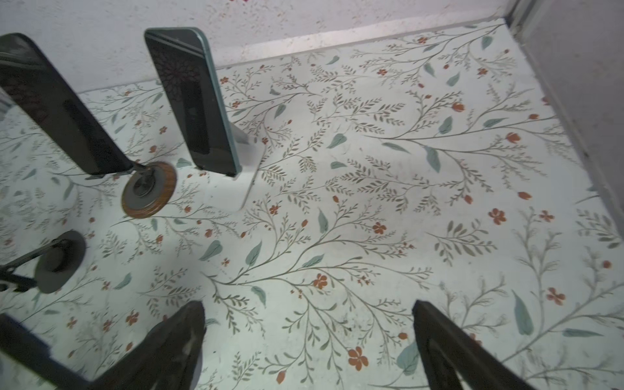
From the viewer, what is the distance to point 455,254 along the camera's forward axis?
9.24 inches

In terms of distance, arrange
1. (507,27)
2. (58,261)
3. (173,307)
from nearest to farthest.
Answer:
(173,307)
(58,261)
(507,27)

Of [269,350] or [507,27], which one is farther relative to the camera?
[507,27]

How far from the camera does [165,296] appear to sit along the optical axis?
27.8 centimetres

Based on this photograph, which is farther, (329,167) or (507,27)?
(507,27)

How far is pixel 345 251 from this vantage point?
0.26 meters

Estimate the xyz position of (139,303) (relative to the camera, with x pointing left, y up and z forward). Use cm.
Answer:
(22.0, -13.9, 28.1)

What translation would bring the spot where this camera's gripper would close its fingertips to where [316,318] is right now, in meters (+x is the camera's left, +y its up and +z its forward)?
(-0.007, -0.080, 0.142)

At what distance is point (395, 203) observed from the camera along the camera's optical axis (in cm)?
26.9

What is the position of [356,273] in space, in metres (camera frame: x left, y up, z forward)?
(-0.052, -0.090, 0.246)

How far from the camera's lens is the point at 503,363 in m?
0.19

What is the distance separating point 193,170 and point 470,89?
0.44 meters

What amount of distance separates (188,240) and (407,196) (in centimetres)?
29.9

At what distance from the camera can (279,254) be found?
272 millimetres

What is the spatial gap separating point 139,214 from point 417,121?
0.43 metres

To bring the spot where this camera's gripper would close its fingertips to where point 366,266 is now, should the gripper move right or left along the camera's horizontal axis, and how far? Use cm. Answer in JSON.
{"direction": "right", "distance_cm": 6.5}

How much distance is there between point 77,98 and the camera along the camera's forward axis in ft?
0.77

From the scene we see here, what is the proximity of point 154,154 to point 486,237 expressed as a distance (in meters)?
0.50

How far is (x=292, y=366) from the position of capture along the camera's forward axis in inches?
8.77

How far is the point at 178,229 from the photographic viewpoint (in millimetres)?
314

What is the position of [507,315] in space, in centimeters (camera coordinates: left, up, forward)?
(-18.7, -11.2, 20.7)

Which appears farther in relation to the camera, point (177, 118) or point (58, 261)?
point (58, 261)

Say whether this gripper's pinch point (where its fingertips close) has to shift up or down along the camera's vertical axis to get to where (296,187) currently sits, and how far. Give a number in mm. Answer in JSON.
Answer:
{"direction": "up", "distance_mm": 53}

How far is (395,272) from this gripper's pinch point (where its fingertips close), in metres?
0.18

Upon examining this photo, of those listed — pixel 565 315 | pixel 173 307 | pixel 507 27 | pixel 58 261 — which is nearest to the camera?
pixel 565 315

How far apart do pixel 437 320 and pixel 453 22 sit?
51.4cm

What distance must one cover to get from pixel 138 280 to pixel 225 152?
0.683 feet
